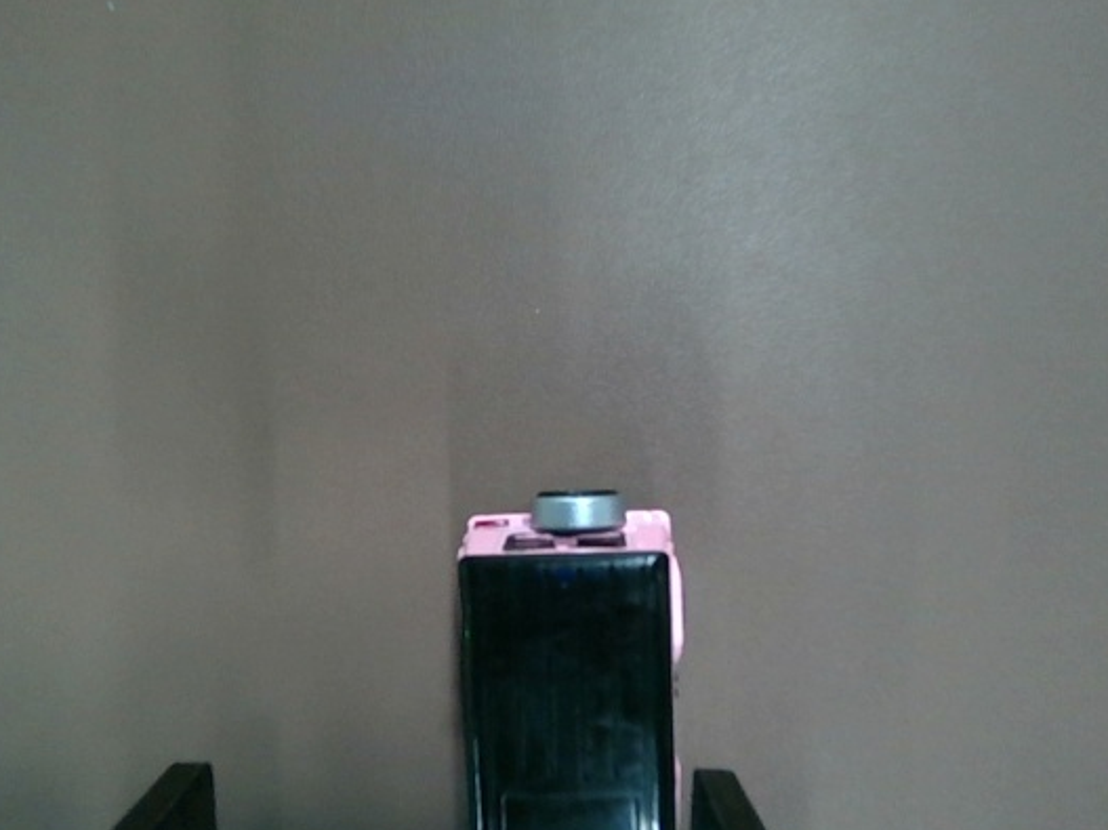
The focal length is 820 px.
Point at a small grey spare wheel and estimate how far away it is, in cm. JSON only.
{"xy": [577, 511], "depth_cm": 17.3}
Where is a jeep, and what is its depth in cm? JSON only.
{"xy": [572, 763], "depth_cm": 16.1}
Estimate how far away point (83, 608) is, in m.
0.221
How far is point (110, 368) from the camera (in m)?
0.218
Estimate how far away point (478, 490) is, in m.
0.212
